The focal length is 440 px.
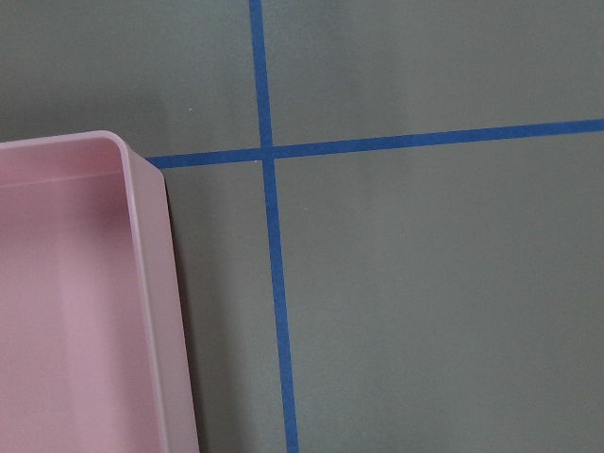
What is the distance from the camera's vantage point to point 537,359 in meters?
0.372

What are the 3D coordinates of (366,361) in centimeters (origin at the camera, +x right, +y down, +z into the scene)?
(5.4, 11.6, 36.9)

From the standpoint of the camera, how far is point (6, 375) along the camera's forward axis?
361 mm

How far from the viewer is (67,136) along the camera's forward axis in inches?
10.11

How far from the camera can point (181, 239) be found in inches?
14.31

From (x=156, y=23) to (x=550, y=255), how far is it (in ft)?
1.253

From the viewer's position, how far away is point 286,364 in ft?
1.208

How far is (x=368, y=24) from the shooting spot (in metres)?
0.361

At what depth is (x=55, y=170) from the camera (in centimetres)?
32.8

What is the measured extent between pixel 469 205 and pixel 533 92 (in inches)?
4.28

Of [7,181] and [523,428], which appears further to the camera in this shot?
[523,428]

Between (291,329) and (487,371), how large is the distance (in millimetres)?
171

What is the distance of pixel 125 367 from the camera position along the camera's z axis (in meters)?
0.363

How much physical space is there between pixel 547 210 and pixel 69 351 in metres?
0.417

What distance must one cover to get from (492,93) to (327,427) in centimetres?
31.3

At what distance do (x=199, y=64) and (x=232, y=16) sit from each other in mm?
48

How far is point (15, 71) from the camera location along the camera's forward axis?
0.357 metres

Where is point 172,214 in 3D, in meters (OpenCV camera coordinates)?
(-0.109, -0.009, 0.363)

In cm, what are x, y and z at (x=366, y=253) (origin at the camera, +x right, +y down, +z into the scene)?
(5.3, 2.4, 36.7)
